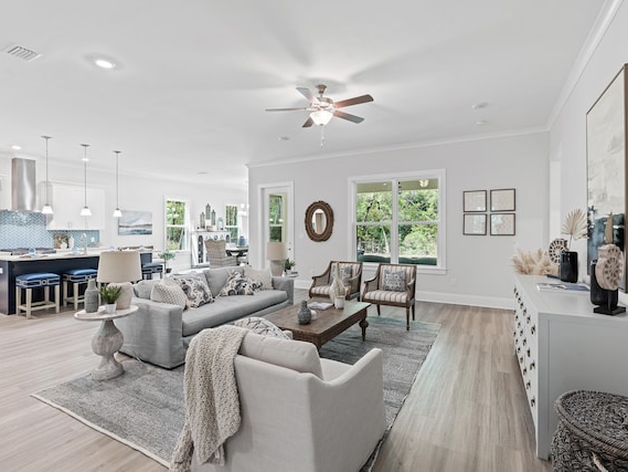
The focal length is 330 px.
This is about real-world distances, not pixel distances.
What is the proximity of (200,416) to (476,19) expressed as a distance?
3.21 m

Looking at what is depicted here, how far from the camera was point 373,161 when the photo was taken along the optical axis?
257 inches

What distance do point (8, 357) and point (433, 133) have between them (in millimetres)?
6292

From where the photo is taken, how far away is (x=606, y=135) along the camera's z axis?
91.7 inches

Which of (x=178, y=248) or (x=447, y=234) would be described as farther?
(x=178, y=248)

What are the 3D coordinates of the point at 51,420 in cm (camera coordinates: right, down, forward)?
(-187, 132, 241)

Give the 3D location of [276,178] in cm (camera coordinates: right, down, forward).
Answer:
(-86, -133, 772)

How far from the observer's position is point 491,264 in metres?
5.49

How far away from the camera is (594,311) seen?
5.98 ft

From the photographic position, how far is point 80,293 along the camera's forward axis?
6.05 meters

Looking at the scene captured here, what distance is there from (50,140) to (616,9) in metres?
7.74

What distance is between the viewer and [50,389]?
2.85 meters

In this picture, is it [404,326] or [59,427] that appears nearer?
[59,427]

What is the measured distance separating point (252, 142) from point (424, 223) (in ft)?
11.5

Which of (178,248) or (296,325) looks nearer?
(296,325)

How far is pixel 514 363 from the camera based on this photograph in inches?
129

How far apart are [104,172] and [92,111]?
16.2 feet

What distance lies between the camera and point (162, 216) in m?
10.2

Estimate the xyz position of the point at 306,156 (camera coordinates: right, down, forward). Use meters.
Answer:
(-0.16, -1.72, 7.19)

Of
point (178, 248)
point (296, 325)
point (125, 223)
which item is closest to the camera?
point (296, 325)

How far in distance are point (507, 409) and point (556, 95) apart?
359 cm

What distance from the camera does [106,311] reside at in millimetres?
3084

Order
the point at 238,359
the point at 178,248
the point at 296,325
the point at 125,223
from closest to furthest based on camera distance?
the point at 238,359 → the point at 296,325 → the point at 125,223 → the point at 178,248
